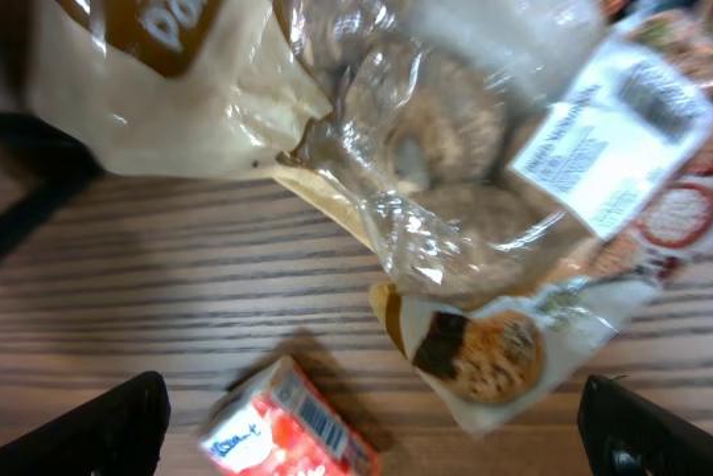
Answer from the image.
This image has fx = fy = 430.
- left or right from the jaws to the small red packet: left
- the white label at x=631, y=120 lateral side relative to the gripper: right
- TCP vertical move in camera frame for the white label at x=631, y=120: up
- remaining stroke from the gripper tips to the white label at x=631, y=120: 54 millimeters
- jaw tips to the small red packet forward along the tool axis: 55 millimeters
